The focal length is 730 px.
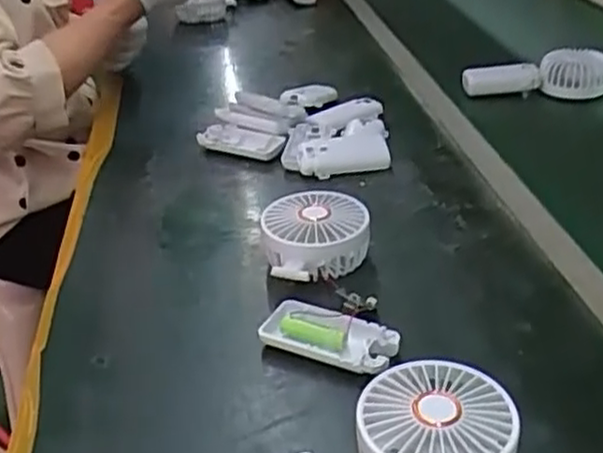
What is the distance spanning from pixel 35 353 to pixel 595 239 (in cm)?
78.4

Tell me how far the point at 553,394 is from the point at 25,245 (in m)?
0.716

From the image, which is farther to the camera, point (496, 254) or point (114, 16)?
point (114, 16)

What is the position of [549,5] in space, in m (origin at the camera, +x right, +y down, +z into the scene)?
(0.495, -0.442, 1.457)

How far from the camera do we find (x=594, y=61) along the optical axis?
926mm

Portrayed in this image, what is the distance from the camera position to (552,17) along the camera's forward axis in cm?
142.4

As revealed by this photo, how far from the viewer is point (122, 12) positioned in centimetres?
89.8

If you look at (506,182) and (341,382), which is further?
(506,182)

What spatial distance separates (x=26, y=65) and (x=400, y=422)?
60.6 cm

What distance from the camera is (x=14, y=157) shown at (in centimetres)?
90.0

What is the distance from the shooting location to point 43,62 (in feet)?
2.690

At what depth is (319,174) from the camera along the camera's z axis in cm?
75.1

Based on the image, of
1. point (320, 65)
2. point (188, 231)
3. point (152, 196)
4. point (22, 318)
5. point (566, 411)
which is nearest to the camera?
point (566, 411)

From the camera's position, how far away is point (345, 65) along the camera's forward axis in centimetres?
113.0

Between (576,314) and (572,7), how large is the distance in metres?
1.077

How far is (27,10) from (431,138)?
48.9cm

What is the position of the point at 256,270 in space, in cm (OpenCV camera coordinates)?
(-3.7, 3.7, 61.2)

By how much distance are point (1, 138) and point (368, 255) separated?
47.8cm

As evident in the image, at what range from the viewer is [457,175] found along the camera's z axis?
733 mm

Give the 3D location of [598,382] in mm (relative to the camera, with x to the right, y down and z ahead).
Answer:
(192, 101, 468)

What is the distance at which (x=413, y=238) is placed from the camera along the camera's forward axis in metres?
0.642

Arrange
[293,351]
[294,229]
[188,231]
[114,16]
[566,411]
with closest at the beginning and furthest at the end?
1. [566,411]
2. [293,351]
3. [294,229]
4. [188,231]
5. [114,16]

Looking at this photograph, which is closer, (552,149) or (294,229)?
(294,229)
